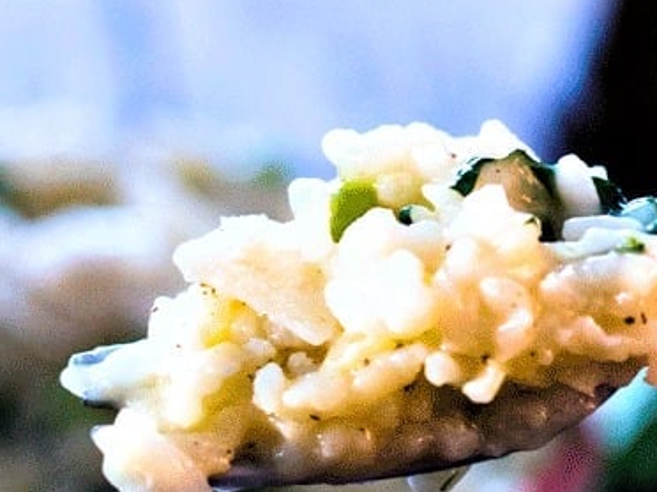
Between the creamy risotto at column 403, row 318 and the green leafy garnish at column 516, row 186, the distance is 2.2 cm.
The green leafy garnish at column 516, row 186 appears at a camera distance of 32.9 cm.
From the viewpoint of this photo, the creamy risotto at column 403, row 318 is 31.5 cm away.
